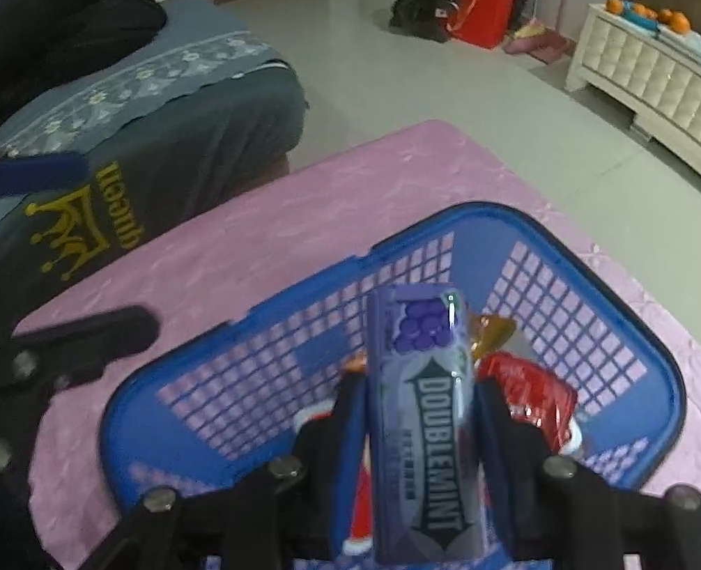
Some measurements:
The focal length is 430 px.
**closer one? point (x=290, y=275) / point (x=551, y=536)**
point (x=551, y=536)

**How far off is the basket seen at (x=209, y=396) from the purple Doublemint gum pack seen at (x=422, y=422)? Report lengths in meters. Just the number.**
0.134

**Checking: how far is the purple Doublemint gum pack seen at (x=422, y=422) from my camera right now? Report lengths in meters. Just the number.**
0.101

